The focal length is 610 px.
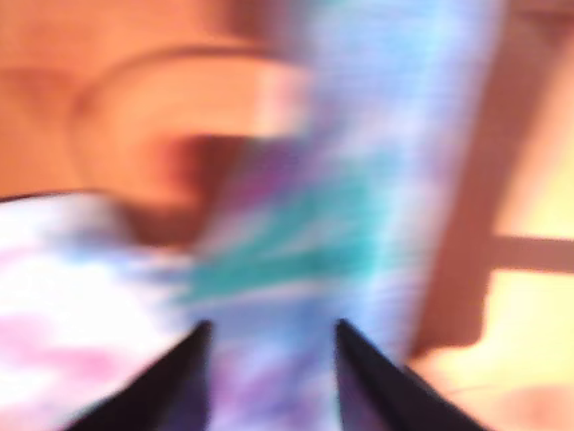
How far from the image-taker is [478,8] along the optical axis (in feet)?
0.674

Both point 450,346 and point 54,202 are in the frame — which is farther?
point 54,202

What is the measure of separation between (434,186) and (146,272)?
11.1 centimetres

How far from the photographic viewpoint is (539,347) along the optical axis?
20.5cm

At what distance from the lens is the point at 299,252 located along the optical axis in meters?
0.220

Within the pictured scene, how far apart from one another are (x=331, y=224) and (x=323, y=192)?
0.012 meters

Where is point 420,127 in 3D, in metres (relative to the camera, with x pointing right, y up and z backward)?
(0.046, 0.030, -0.210)

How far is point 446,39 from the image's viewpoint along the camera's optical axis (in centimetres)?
20.8

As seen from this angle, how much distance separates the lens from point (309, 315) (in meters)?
0.220

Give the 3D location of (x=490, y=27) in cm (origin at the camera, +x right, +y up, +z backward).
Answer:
(6.7, 6.2, -20.5)

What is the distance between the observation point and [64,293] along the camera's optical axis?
0.240 m

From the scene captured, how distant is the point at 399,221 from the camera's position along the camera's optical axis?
0.697 feet

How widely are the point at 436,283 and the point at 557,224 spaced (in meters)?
0.043

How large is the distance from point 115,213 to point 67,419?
0.085 m

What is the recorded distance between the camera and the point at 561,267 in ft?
0.664

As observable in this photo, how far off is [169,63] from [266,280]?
0.295 ft

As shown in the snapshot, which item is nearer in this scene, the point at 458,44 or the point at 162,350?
the point at 458,44

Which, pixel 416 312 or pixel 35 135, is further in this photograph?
pixel 35 135

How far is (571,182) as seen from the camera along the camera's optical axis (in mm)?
201

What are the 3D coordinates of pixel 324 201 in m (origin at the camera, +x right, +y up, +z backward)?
(0.013, 0.005, -0.218)

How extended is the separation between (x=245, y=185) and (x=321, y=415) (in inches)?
3.33
